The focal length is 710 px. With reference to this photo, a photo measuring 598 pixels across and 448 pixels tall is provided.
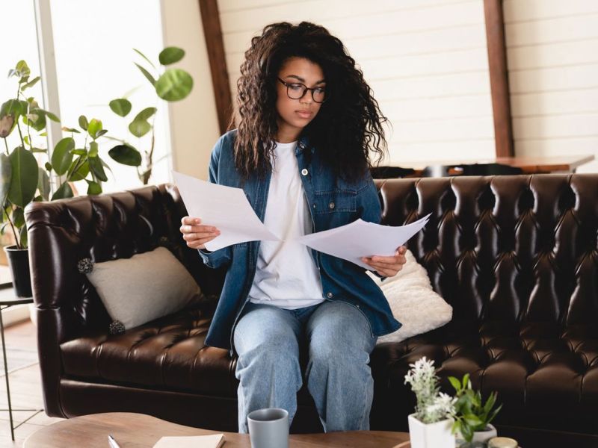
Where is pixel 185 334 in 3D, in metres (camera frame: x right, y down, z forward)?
(-0.40, 0.39, 2.49)

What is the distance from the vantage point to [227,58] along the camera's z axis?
5691mm

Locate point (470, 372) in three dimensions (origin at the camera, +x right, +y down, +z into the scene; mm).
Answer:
(483, 420, 2002)

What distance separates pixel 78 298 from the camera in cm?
261

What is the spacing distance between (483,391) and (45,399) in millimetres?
1564

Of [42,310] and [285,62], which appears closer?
[285,62]

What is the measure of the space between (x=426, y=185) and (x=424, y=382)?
150 cm

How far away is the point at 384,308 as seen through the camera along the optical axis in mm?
2086

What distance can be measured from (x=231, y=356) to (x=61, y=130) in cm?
234

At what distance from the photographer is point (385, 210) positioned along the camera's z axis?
269cm

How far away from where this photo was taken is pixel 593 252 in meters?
2.38

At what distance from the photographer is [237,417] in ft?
7.36

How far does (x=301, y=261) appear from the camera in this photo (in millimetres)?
2062

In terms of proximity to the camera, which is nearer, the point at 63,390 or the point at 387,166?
the point at 63,390

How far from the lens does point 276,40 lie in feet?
6.81

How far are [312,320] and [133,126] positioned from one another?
7.06 feet

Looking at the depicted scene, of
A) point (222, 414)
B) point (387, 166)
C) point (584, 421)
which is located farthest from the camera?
point (387, 166)

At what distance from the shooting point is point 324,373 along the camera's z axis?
6.08 feet

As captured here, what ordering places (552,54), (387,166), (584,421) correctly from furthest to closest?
(552,54), (387,166), (584,421)

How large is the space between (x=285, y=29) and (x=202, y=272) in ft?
3.98

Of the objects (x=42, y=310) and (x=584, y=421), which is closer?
(x=584, y=421)

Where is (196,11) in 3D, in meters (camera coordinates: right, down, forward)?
(-0.79, -1.64, 5.49)

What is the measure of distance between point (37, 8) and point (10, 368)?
202 cm
